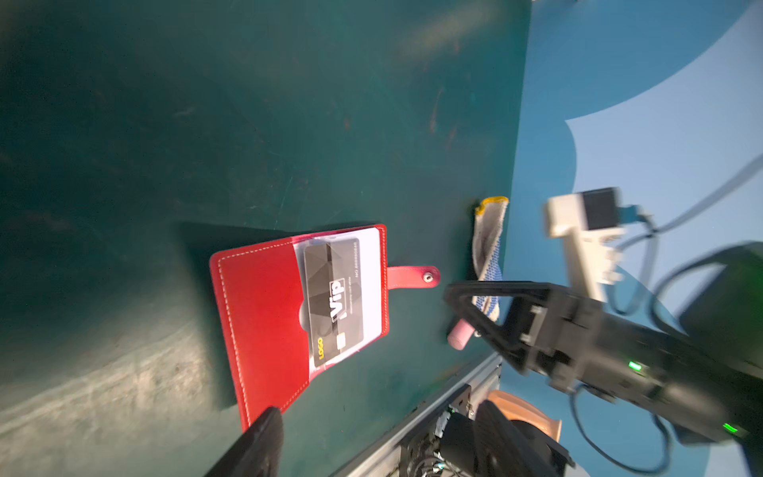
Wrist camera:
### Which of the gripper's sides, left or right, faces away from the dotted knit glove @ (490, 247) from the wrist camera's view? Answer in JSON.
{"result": "left"}

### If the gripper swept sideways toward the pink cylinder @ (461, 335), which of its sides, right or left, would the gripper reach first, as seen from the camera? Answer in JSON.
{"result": "left"}

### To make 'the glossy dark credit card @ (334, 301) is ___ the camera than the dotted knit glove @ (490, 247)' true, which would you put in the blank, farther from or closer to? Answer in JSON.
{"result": "closer to"}

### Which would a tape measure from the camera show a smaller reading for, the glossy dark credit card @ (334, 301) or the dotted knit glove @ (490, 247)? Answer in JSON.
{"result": "the glossy dark credit card"}

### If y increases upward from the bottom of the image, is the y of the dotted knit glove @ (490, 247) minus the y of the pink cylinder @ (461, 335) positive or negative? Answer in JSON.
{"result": "positive"}

